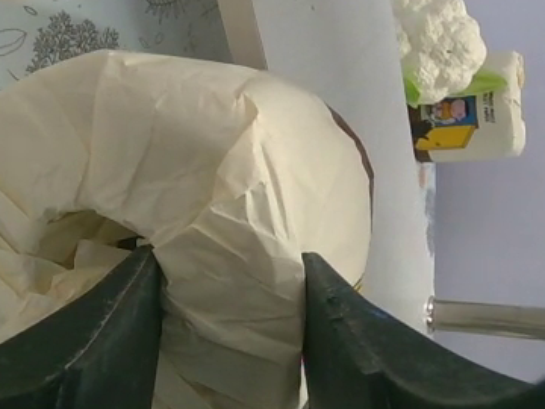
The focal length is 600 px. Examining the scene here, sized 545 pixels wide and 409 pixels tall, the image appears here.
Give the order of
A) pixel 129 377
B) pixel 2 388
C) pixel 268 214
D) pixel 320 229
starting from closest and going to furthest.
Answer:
pixel 2 388, pixel 129 377, pixel 268 214, pixel 320 229

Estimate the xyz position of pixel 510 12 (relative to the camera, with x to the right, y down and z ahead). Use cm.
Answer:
(32.9, -26.5, 83.4)

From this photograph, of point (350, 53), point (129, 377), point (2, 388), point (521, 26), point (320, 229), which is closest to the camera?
point (2, 388)

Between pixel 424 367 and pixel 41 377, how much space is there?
48 mm

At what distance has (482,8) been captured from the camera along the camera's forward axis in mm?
852

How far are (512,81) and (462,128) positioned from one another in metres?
0.07

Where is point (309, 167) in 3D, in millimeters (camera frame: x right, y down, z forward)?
(9, -9, 149)

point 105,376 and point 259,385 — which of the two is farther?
point 259,385

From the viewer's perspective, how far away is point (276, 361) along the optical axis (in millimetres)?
130

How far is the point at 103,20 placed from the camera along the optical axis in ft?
0.82

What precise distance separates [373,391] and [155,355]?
0.228ft

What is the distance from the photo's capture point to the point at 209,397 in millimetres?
136

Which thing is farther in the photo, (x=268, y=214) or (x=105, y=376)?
(x=268, y=214)

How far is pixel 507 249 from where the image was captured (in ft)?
2.64

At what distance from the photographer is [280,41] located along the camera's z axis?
0.26 meters

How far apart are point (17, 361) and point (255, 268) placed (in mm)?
57

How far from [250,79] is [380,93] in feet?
0.83

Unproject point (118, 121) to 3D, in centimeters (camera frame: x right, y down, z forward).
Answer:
(-3.5, -1.8, 13.1)

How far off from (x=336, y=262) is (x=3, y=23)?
0.483ft

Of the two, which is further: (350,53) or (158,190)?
(350,53)

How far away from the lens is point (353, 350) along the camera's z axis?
0.09m

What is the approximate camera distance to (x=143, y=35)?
27.4cm

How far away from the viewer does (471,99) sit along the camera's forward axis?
63.6 cm
